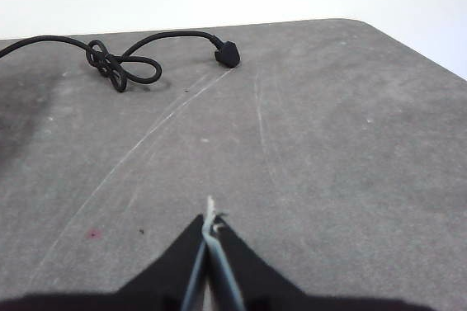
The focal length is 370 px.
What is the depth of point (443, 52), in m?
0.77
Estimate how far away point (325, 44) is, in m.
0.63
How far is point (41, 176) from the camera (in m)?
0.34
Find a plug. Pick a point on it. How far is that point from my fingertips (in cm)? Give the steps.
Where the fingertips would meet: at (209, 223), depth ≈ 13.4 cm
Plug: at (228, 55), depth ≈ 55.0 cm
Forward = object depth − fingertip depth = 55.0 − 13.4 = 41.6 cm
Right of the fingertips ≈ 2.8 cm
Down from the fingertips ≈ -16.8 cm
Distance = √(forward² + right² + down²) = √(41.6² + 2.8² + (-16.8)²) = 45.0 cm
